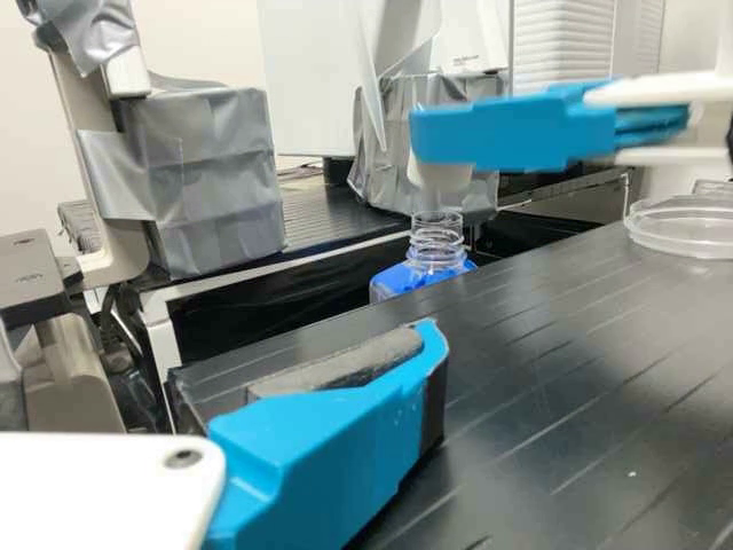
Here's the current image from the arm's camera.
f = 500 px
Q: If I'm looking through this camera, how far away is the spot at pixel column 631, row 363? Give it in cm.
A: 17.0 centimeters
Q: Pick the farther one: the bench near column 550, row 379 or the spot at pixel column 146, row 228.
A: the spot at pixel column 146, row 228
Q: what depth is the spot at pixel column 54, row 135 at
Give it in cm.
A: 86.1 centimeters
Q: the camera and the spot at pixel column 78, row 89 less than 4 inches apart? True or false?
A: false
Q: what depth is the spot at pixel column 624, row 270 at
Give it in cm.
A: 25.4 centimeters
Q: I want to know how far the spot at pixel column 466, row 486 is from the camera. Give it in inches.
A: 4.8 inches
